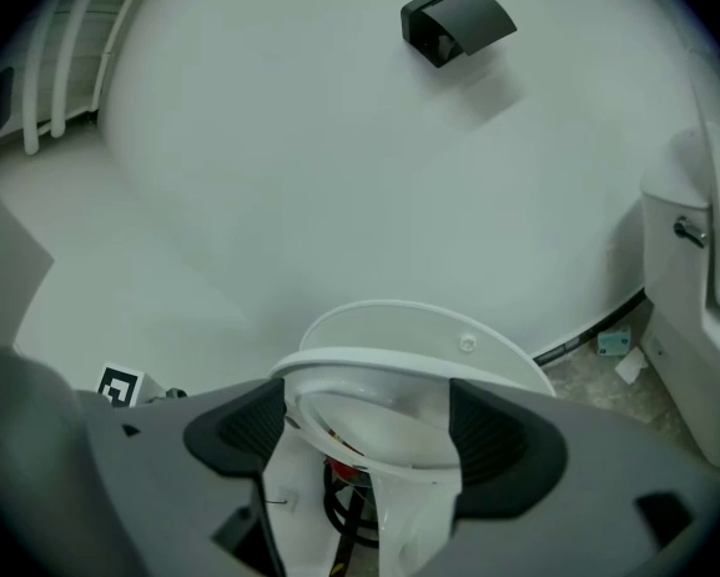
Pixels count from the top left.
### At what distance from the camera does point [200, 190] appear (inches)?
Around 18.4 inches.

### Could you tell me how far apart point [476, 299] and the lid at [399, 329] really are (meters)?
Around 0.413 meters.

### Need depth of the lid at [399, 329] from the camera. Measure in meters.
0.175 meters, roughly.

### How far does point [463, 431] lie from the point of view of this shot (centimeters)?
I'd say 6.2 centimeters.

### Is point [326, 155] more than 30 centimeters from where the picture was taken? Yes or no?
Yes.

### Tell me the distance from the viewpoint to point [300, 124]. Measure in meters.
I'd say 0.331 meters.

